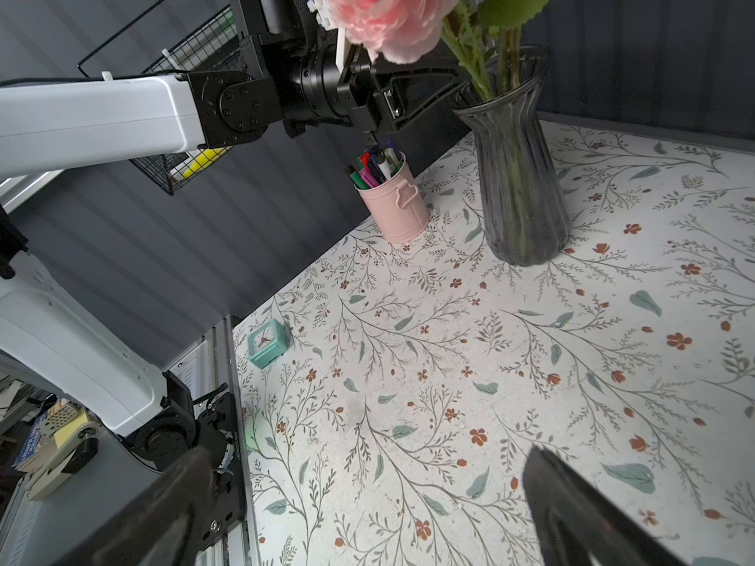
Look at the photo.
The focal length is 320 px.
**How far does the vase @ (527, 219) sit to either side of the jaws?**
Close to 177 millimetres to the right.

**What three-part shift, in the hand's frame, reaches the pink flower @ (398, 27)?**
Travel 12 millimetres to the right, 124 millimetres up and 146 millimetres forward.

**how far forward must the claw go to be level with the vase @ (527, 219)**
The vase @ (527, 219): 309 millimetres.

